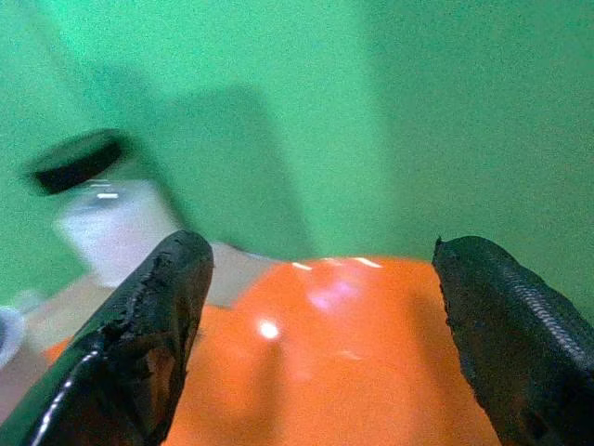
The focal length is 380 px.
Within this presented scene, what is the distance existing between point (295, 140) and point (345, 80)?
60 millimetres

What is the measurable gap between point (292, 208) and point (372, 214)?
0.07 meters

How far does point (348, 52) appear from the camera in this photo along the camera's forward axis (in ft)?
0.64

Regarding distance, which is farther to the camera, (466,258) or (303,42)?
(303,42)

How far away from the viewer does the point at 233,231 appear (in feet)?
1.21

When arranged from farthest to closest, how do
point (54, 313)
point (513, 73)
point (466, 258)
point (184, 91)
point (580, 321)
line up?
point (54, 313) → point (184, 91) → point (513, 73) → point (466, 258) → point (580, 321)

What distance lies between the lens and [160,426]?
68 millimetres

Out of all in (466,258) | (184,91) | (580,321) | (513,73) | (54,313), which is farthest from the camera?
(54,313)

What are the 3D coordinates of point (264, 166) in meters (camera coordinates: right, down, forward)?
(-0.025, -0.041, 0.287)

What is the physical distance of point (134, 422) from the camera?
0.203 ft

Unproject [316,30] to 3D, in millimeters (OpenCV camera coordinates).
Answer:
(10, -101, 198)

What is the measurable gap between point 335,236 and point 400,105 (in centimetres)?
11.6

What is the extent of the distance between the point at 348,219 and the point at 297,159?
56 millimetres

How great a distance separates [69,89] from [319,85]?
0.31 m

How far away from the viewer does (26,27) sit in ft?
1.20

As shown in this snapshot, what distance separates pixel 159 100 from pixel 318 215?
6.57 inches

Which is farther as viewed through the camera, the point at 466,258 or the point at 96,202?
the point at 96,202

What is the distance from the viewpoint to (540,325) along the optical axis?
0.206 ft

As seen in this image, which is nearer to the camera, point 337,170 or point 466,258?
point 466,258

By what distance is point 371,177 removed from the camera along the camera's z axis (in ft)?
0.77

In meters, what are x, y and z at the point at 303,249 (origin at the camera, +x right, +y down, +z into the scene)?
(0.006, 0.025, 0.317)

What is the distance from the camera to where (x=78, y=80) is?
1.213ft

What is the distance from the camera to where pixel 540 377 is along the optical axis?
0.06 metres
